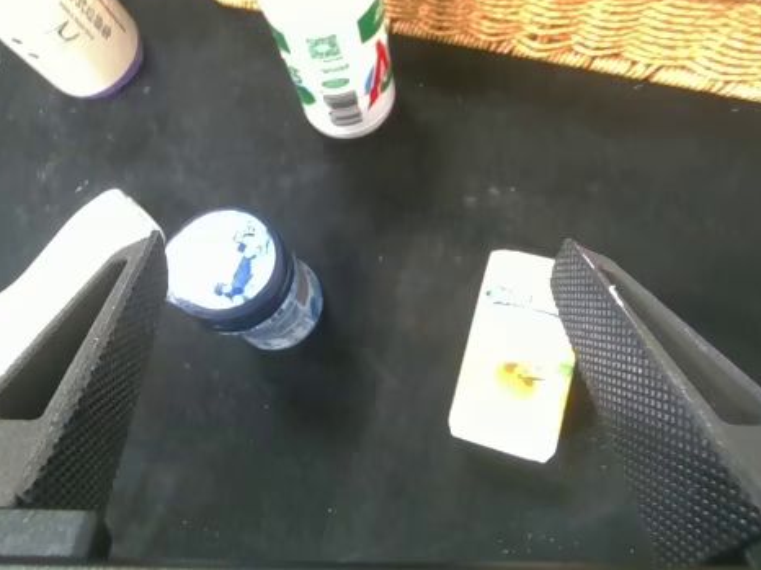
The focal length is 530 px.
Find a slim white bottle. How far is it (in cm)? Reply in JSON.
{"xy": [325, 15], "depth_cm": 20.8}
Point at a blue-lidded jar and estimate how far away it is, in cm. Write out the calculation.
Position in the image: (242, 285)
Edge pixels: (210, 329), (276, 234)
Apparent size = √((276 - 210)² + (329 - 234)²) = 116 px
Real size ≈ 4.5 cm
Distance = focal length × real size / apparent size = 530 × 4.5 / 116 = 20.6 cm
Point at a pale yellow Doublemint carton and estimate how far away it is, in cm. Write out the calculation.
Position in the image: (516, 365)
Edge pixels: (499, 449), (542, 258)
Apparent size = √((542 - 499)² + (449 - 258)²) = 196 px
Real size ≈ 8.0 cm
Distance = focal length × real size / apparent size = 530 × 8.0 / 196 = 21.6 cm
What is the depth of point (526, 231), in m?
0.26
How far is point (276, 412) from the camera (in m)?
0.27
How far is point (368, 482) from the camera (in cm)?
24.9
